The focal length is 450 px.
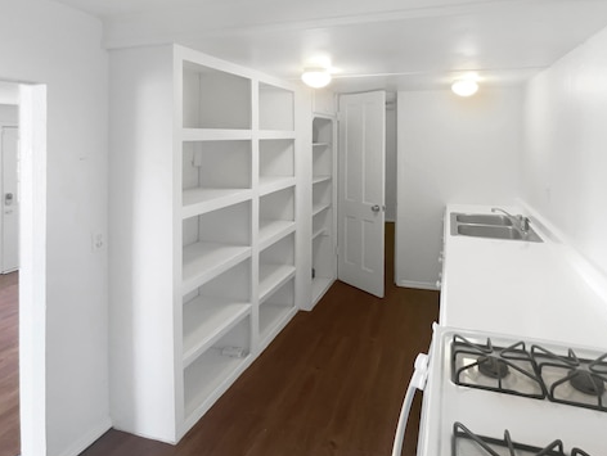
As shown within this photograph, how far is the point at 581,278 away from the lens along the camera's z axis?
205 centimetres

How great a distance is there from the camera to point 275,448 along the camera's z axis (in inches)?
94.0

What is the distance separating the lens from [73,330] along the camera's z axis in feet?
7.59

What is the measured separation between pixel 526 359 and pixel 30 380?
2225mm

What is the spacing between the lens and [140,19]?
2187 mm

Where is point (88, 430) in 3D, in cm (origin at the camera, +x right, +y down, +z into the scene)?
(-114, 108, 244)

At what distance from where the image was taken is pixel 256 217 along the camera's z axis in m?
3.26

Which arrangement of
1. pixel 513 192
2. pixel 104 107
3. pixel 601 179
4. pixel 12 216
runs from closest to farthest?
pixel 601 179 → pixel 104 107 → pixel 513 192 → pixel 12 216

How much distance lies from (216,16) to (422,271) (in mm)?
3762

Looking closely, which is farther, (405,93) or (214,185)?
(405,93)

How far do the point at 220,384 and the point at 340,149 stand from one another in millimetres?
2980

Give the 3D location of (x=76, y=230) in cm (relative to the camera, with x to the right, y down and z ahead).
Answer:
(-113, 1, 227)

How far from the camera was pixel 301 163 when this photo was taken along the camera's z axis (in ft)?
13.2

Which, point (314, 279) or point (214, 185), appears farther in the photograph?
point (314, 279)

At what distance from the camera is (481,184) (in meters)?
4.62

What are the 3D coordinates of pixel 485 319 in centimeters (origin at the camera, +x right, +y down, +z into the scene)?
(65, 32, 158)

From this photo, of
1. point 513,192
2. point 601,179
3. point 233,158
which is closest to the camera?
point 601,179

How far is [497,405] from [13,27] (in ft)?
7.40

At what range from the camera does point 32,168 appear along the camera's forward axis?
2107mm

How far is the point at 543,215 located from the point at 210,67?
2.55 m

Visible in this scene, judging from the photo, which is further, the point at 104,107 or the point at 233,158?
the point at 233,158

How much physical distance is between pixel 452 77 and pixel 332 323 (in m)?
2.32

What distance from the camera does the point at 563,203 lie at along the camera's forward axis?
259 centimetres
